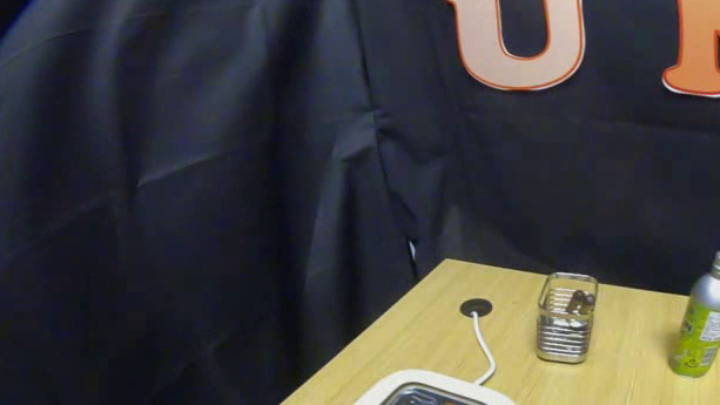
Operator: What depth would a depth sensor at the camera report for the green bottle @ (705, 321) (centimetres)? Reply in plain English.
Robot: The green bottle @ (705, 321) sits about 27.1 cm away.
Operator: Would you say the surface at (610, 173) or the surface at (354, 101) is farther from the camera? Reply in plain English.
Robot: The surface at (354, 101), by depth.
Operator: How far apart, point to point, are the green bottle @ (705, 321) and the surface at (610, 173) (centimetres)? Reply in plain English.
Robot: I'd say 40.5 cm.
